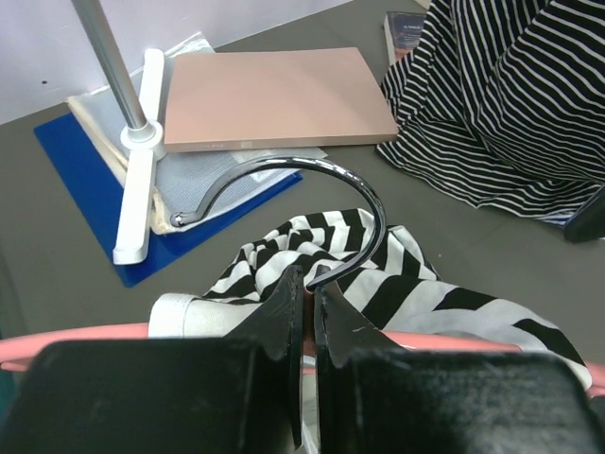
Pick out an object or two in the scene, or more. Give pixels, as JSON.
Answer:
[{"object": "hanger", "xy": [355, 180]}]

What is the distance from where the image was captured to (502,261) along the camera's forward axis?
427mm

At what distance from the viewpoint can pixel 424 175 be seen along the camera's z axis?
48.5 centimetres

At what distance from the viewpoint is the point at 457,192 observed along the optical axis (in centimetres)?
47.5

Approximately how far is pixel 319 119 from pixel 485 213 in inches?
9.72

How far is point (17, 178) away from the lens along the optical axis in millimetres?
482

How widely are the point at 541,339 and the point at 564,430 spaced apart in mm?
166

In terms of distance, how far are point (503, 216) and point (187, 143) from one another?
0.404 metres

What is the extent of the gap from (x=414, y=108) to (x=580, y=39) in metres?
0.203

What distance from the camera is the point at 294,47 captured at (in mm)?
642

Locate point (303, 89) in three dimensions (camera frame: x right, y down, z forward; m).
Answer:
(-0.005, -0.203, 0.542)

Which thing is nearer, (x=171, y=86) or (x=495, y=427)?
(x=495, y=427)

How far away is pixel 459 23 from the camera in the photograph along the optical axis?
0.387 m

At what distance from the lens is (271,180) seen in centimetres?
47.0

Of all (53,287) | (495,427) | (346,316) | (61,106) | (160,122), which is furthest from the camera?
(61,106)

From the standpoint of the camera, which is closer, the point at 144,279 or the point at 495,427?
the point at 495,427

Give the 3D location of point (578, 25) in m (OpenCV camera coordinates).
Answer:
(0.212, -0.158, 0.286)

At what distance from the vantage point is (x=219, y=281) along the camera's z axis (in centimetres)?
35.6
